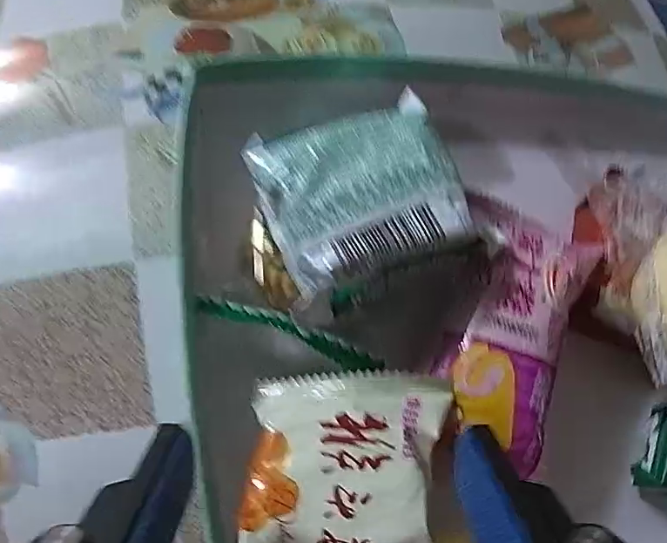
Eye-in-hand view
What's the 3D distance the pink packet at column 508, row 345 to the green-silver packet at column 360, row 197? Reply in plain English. distance from the pink packet at column 508, row 345 to the green-silver packet at column 360, row 197 is roughly 66 mm
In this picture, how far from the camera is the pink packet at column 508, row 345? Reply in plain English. Measured from the camera, the pink packet at column 508, row 345 is 163 mm away.
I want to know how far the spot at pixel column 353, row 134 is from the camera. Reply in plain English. Looking through the camera, the spot at pixel column 353, row 134 is about 166 mm away.
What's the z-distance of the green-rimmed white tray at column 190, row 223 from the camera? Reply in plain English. The distance from the camera to the green-rimmed white tray at column 190, row 223 comes out to 175 mm.
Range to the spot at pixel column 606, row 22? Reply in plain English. The spot at pixel column 606, row 22 appears at a camera distance of 290 mm.
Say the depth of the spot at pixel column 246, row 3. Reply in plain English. From the lens, the spot at pixel column 246, row 3 is about 239 mm away.
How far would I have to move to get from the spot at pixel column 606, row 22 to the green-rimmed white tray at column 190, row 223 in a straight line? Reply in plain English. Measured in 3D, the distance from the spot at pixel column 606, row 22 to the green-rimmed white tray at column 190, row 223 is 294 mm.
